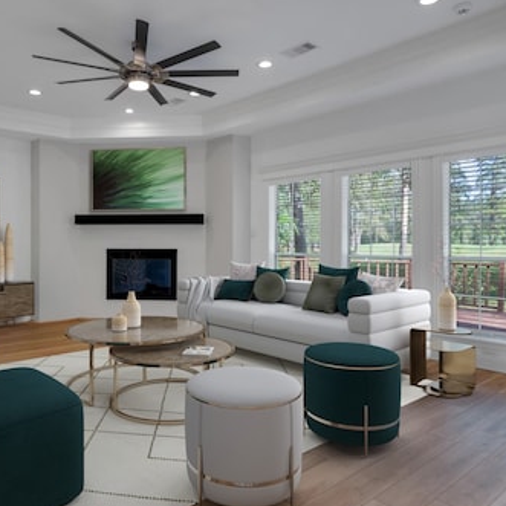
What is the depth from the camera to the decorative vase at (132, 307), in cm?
391.2
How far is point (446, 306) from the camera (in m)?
4.074
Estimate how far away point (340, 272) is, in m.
4.711
